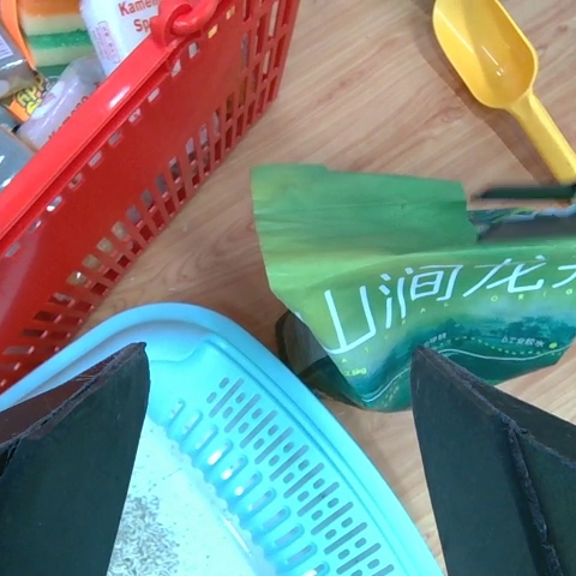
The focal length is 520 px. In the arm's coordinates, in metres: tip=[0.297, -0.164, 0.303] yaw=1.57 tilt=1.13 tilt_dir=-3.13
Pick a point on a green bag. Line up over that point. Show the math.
Green bag: pixel (388, 282)
Spot straight below the gripper: (284, 389)
Error right in the picture ≈ 0.053 m
Error up in the picture ≈ 0.050 m
Picture right, in the arm's axes = (cos(yaw), sin(yaw)) = (cos(1.57), sin(1.57)) = (0.001, 1.000)
Picture up, in the arm's axes = (-sin(yaw), cos(yaw)) = (-1.000, 0.001)
Move = error right × picture right + error up × picture up = 0.053 × (0.001, 1.000) + 0.050 × (-1.000, 0.001) = (-0.050, 0.053) m
New position = tip + move = (0.297, -0.164) + (-0.050, 0.053) = (0.247, -0.111) m
Length of the move = √((-0.050)² + 0.053²) = 0.073 m
Lined up to begin with (within 0.02 m)? 0.073 ≥ 0.02, so no
